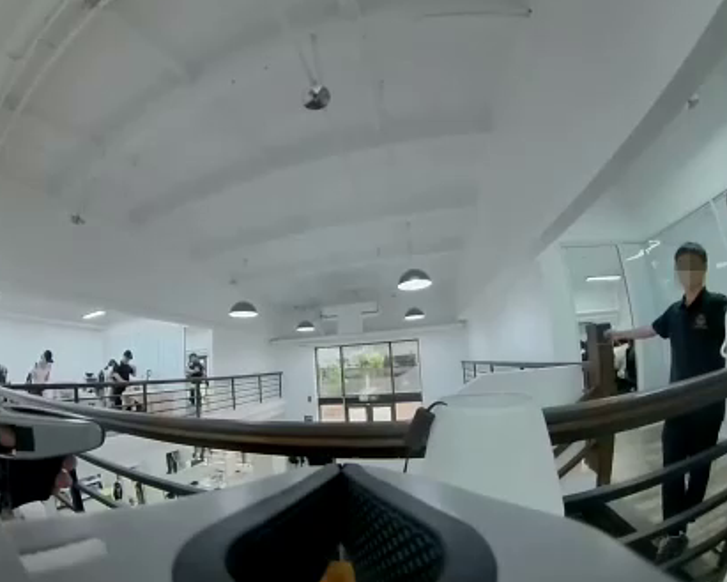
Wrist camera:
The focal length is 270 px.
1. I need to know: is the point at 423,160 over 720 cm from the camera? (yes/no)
no
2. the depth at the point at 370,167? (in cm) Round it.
About 369 cm from the camera.
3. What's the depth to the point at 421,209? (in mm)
Close to 4577 mm.
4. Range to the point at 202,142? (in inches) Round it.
About 114 in.
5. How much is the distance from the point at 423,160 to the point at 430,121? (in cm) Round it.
64 cm or so.
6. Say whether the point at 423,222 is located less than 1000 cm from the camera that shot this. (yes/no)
yes
